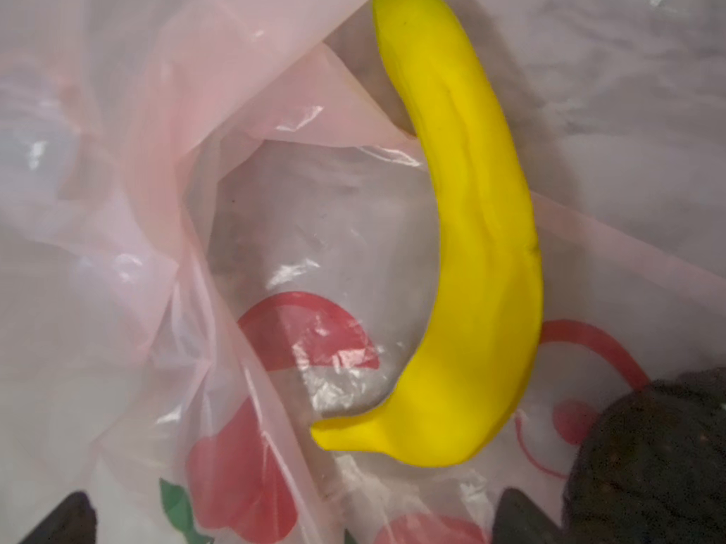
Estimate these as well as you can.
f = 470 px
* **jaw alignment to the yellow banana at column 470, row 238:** right by 5.4 centimeters; up by 2.6 centimeters
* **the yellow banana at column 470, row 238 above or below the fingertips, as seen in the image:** above
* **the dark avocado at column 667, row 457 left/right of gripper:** right
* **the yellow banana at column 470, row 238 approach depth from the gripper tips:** 6.5 centimeters
